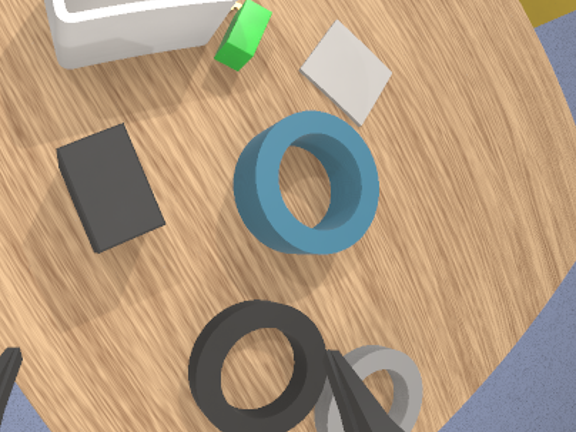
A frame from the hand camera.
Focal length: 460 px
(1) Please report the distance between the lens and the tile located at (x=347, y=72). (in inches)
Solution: 17 inches
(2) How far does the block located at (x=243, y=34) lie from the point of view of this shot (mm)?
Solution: 351 millimetres
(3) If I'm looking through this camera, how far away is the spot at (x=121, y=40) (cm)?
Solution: 30 centimetres
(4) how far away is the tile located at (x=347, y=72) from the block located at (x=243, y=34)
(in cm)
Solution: 12 centimetres
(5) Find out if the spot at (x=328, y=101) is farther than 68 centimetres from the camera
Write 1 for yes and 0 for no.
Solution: 0
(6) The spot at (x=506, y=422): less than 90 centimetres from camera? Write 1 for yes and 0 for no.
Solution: 0
